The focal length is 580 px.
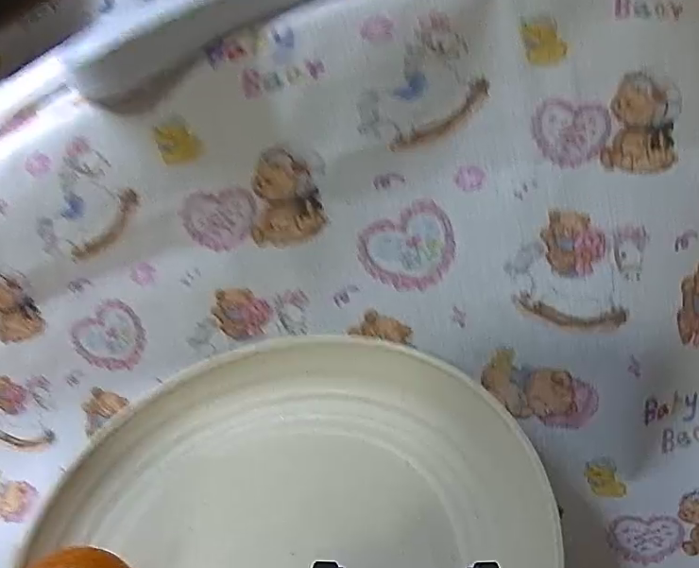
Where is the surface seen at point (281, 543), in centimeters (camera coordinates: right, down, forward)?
(-2.4, 8.5, 17.9)

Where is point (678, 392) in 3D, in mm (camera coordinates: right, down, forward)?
(128, 37, 198)

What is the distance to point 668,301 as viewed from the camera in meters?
0.191

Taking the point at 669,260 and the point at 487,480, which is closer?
the point at 487,480

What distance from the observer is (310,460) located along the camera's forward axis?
0.664ft

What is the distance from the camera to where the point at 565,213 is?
0.649 ft

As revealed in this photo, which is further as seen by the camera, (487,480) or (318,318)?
(318,318)

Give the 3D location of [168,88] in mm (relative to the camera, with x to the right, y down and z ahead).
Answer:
(-63, -71, 190)

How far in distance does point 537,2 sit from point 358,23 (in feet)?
0.201

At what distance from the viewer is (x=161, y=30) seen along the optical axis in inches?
6.81

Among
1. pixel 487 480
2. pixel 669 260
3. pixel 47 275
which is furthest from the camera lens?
pixel 47 275

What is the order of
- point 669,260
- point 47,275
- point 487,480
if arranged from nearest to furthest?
1. point 487,480
2. point 669,260
3. point 47,275

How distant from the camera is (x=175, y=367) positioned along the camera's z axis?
0.800ft

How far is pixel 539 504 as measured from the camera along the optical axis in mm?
144

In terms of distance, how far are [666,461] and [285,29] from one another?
0.212m

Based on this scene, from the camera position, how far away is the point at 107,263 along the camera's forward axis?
0.729 feet

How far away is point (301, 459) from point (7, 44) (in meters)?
0.289

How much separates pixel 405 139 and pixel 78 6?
209mm

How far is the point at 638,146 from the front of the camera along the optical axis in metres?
0.188

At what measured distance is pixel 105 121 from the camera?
0.635ft

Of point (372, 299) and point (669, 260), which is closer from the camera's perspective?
point (669, 260)

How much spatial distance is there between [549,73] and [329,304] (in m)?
0.121

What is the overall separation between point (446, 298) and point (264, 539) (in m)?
0.111
